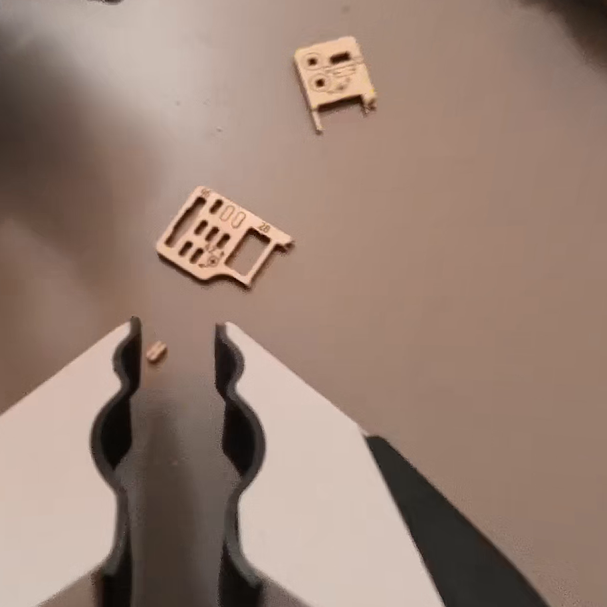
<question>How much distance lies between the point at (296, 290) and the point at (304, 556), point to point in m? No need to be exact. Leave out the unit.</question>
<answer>0.12</answer>
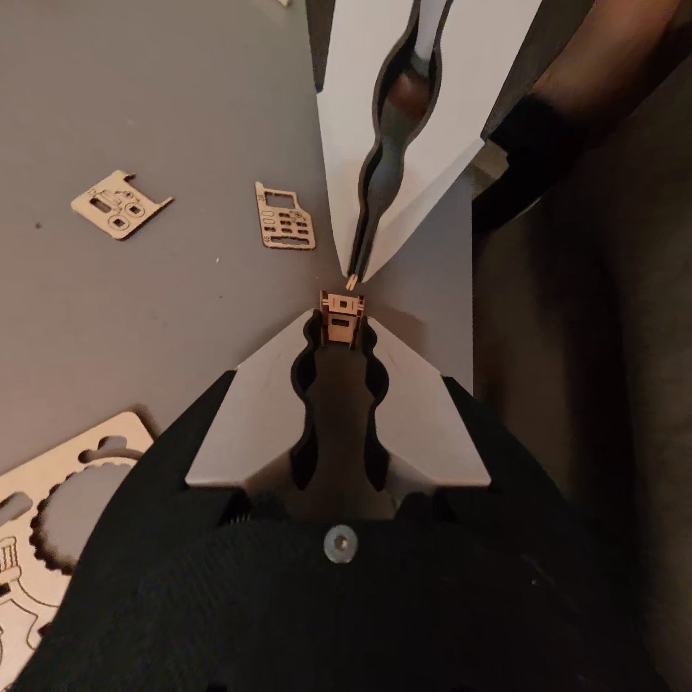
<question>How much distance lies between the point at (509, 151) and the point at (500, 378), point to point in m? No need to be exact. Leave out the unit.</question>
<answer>0.23</answer>
